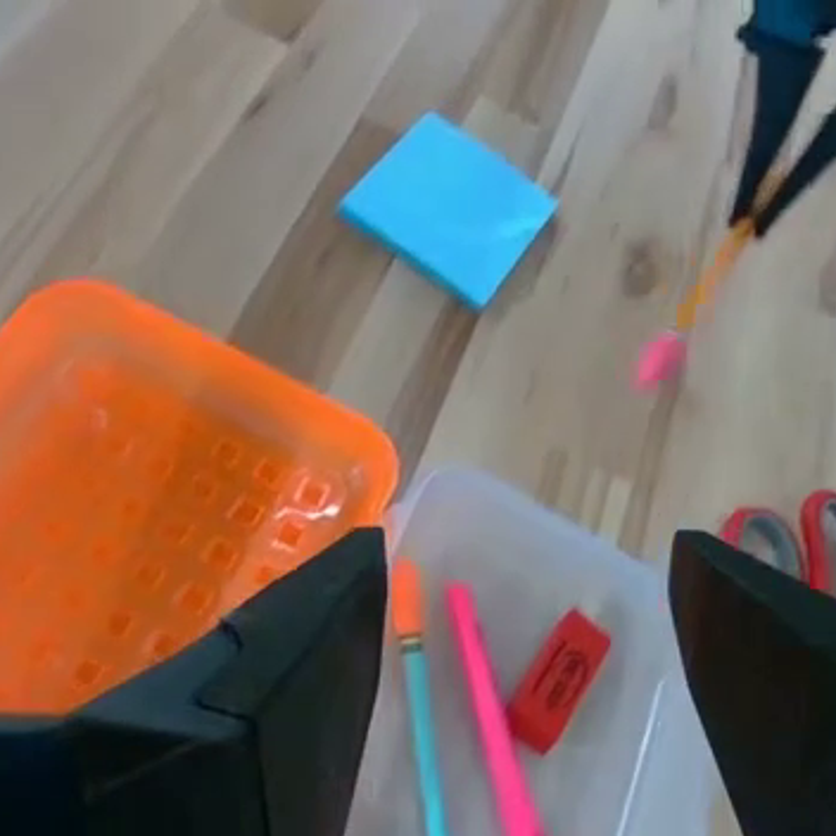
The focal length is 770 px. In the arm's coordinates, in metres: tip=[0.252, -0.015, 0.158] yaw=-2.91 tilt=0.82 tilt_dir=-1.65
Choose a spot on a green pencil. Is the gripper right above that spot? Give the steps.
Green pencil: at (416, 692)
Spot straight below the gripper: (346, 695)
Gap right in the image ≈ 0.024 m
Gap up in the image ≈ 0.002 m
Image right, in the arm's axes = (cos(yaw), sin(yaw)) = (cos(-2.91), sin(-2.91)) = (-0.973, -0.230)
Image up, in the arm's axes = (-sin(yaw), cos(yaw)) = (0.230, -0.973)
Move = gap right × image right + gap up × image up = 0.024 × (-0.973, -0.230) + 0.002 × (0.230, -0.973) = (-0.023, -0.007) m
Goal = tip + move = (0.252, -0.015) + (-0.023, -0.007) = (0.229, -0.022) m
Length of the move = √((-0.023)² + (-0.007)²) = 0.024 m
Lined up (within 0.02 m)? 0.024 ≥ 0.02, so no
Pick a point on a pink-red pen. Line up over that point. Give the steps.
Pink-red pen: at (492, 716)
Spot straight below the gripper: (346, 695)
Gap right in the image ≈ 0.050 m
Gap up in the image ≈ -0.007 m
Image right, in the arm's axes = (cos(yaw), sin(yaw)) = (cos(-2.91), sin(-2.91)) = (-0.973, -0.230)
Image up, in the arm's axes = (-sin(yaw), cos(yaw)) = (0.230, -0.973)
Move = gap right × image right + gap up × image up = 0.050 × (-0.973, -0.230) + (-0.007) × (0.230, -0.973) = (-0.050, -0.005) m
Goal = tip + move = (0.252, -0.015) + (-0.050, -0.005) = (0.202, -0.020) m
Length of the move = √((-0.050)² + (-0.005)²) = 0.050 m
Lined up to begin with (within 0.02 m)? 0.050 ≥ 0.02, so no
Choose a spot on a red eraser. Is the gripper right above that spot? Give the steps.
Red eraser: at (556, 678)
Spot straight below the gripper: (346, 695)
Gap right in the image ≈ 0.075 m
Gap up in the image ≈ 0.007 m
Image right, in the arm's axes = (cos(yaw), sin(yaw)) = (cos(-2.91), sin(-2.91)) = (-0.973, -0.230)
Image up, in the arm's axes = (-sin(yaw), cos(yaw)) = (0.230, -0.973)
Move = gap right × image right + gap up × image up = 0.075 × (-0.973, -0.230) + 0.007 × (0.230, -0.973) = (-0.071, -0.024) m
Goal = tip + move = (0.252, -0.015) + (-0.071, -0.024) = (0.181, -0.039) m
Length of the move = √((-0.071)² + (-0.024)²) = 0.075 m
Lined up (within 0.02 m)? 0.075 ≥ 0.02, so no
